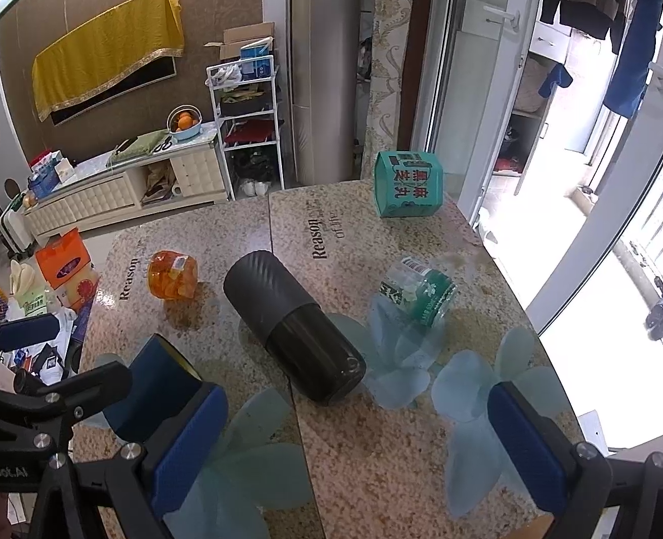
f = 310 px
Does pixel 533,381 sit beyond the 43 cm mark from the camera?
nope

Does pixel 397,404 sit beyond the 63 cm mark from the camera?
nope

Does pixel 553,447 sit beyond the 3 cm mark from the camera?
yep

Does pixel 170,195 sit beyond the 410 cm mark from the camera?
nope

